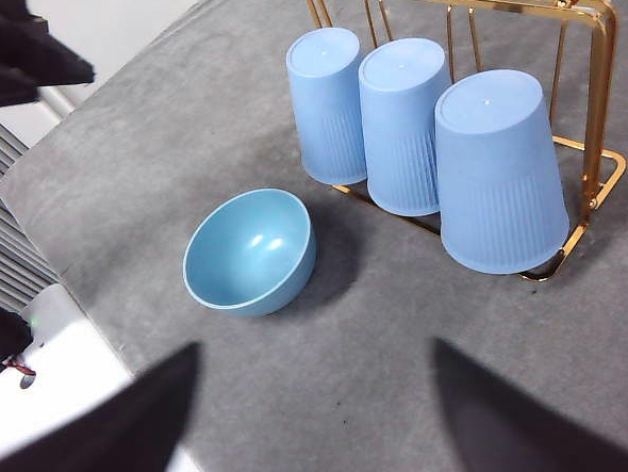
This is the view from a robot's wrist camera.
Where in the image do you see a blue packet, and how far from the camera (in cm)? no blue packet visible
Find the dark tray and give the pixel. not found
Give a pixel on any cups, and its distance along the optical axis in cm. [497, 183], 27 centimeters
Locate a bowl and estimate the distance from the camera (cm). [250, 251], 46 centimeters
